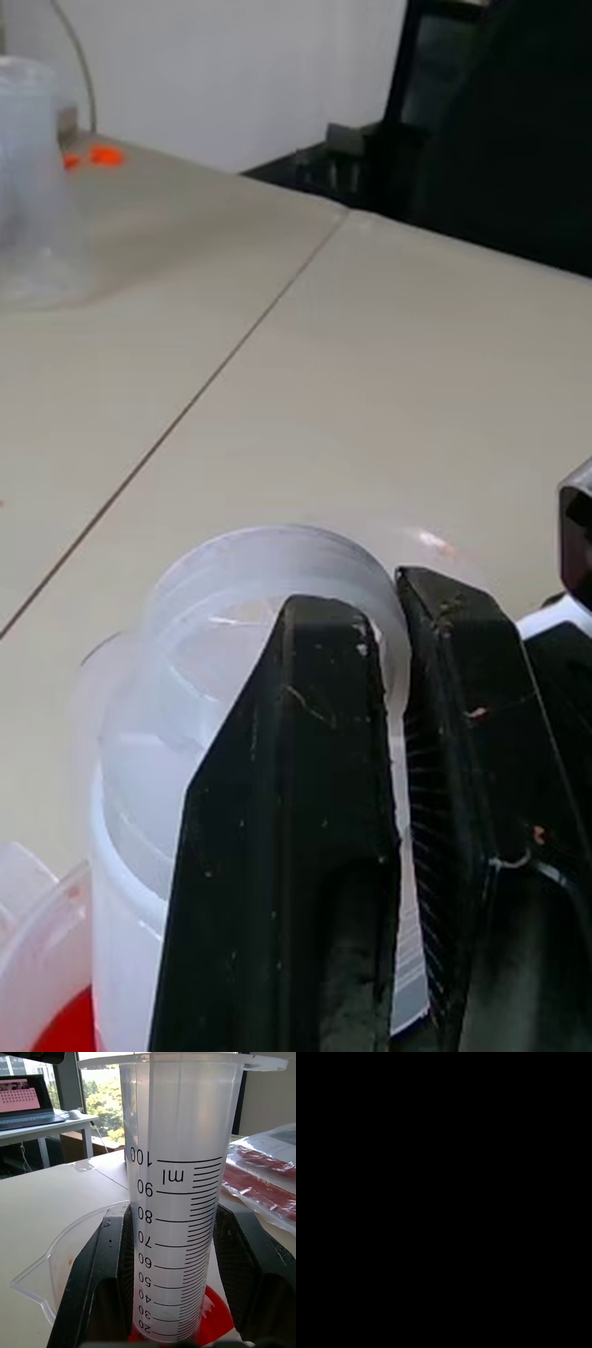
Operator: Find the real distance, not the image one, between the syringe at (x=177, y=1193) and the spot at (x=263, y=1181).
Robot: Around 11.7 inches
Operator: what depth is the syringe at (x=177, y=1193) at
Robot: Around 2.9 inches
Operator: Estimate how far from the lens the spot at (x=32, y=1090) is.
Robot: Around 46.8 inches
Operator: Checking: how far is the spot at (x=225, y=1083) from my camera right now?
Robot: Around 2.6 inches
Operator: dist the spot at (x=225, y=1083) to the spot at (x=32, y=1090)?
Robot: Around 53.9 inches
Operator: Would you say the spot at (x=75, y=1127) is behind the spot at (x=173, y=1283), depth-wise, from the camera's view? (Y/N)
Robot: Y
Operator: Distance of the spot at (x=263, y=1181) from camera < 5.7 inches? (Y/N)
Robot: N
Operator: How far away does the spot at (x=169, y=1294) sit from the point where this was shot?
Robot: Around 3.6 inches
